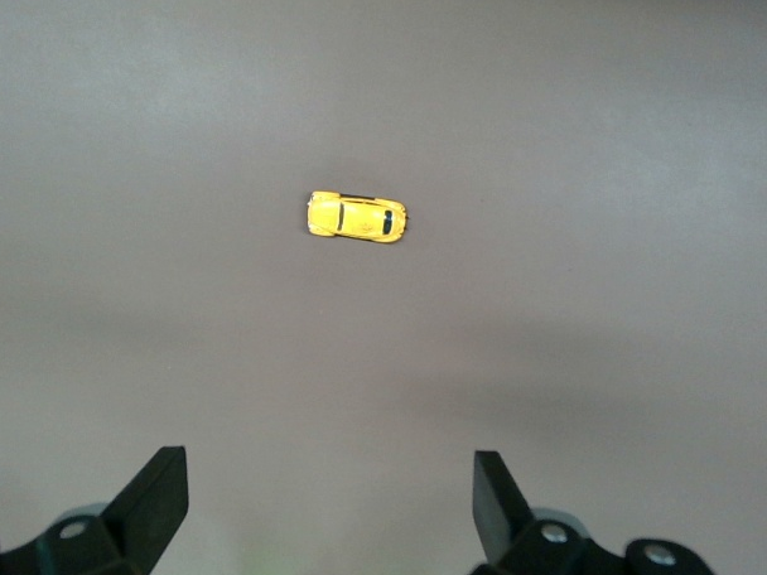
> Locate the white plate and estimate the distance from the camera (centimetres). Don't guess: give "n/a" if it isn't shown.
n/a
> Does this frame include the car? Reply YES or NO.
YES
